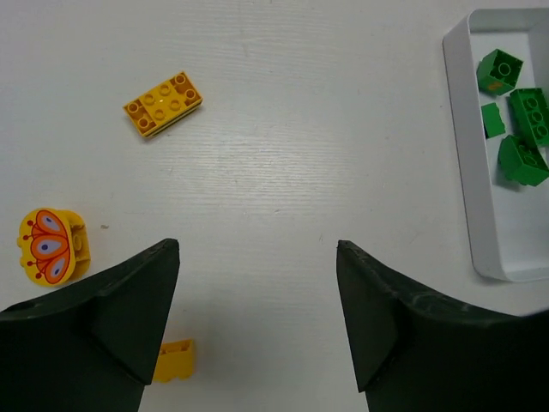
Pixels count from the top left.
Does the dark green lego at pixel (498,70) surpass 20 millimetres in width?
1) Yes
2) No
1)
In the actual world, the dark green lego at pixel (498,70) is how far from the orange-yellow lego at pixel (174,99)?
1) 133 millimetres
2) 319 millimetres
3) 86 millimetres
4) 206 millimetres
2)
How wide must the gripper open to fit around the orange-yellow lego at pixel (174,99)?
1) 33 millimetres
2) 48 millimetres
1)
